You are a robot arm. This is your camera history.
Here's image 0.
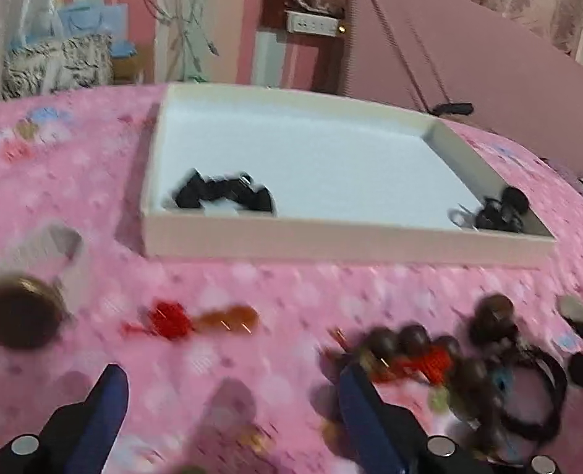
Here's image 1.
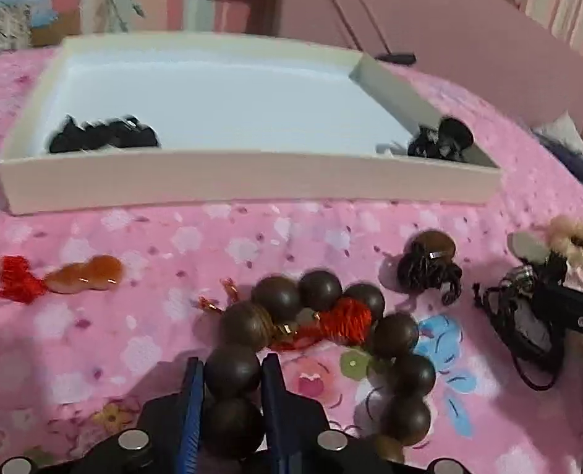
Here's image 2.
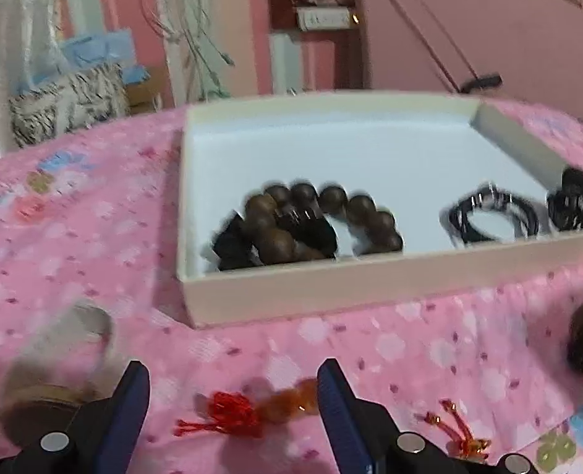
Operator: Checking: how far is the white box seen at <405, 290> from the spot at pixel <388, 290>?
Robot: Roughly 1.0 centimetres in a straight line.
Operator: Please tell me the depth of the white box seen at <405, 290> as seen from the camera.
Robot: 18.8 centimetres from the camera.
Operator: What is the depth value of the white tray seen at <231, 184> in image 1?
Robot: That's 19.6 centimetres.
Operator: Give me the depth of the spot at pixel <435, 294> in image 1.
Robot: 18.9 centimetres or so.
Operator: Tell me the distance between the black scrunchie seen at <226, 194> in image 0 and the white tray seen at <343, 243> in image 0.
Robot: Around 8.4 centimetres, point to point.
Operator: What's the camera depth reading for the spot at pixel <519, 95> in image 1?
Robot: 142.8 centimetres.
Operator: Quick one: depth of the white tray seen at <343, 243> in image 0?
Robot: I'd say 23.3 centimetres.
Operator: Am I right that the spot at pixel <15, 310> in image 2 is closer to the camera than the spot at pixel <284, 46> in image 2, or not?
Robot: Yes.
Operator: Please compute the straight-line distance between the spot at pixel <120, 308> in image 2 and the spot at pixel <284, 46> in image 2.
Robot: That's roughly 101.7 centimetres.
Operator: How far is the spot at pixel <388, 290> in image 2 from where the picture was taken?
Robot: 18.6 centimetres.
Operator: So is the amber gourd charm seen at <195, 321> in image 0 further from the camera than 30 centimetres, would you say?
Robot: No.
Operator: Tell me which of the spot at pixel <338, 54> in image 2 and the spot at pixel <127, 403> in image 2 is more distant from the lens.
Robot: The spot at pixel <338, 54> in image 2, by depth.
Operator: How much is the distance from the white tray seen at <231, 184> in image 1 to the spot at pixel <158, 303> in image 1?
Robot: About 7.8 centimetres, straight-line.
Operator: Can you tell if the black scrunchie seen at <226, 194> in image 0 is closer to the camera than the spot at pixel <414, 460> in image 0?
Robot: No.
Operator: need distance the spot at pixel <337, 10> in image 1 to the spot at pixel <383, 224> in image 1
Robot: About 99.1 centimetres.
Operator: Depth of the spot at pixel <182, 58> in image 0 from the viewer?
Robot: That's 100.2 centimetres.
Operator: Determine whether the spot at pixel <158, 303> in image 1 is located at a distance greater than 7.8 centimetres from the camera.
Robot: Yes.
